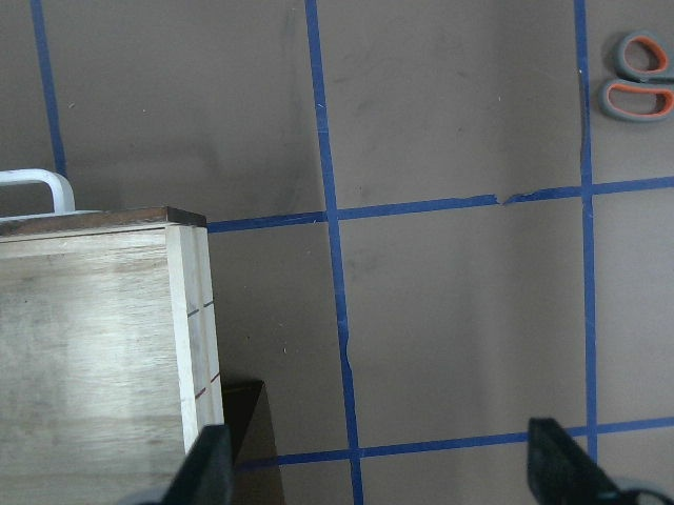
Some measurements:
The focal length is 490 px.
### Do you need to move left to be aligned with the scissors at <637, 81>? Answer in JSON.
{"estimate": false}

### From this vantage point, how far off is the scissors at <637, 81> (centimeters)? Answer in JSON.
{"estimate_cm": 43.8}

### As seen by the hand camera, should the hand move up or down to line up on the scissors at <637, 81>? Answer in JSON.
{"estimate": "up"}

